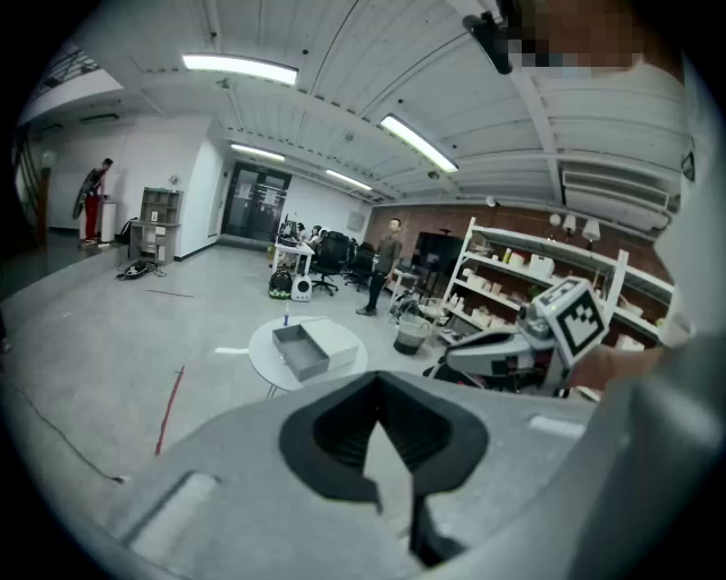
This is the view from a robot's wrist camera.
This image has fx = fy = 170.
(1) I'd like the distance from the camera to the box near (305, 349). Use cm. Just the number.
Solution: 66.3
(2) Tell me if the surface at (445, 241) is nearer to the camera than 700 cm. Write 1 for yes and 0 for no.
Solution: 1
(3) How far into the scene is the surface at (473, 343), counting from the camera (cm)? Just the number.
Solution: 21.4
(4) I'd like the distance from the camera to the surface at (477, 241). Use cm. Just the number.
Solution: 276.6
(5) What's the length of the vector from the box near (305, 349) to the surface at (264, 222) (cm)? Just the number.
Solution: 550.8
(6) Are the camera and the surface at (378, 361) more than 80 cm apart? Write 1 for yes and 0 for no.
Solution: 1
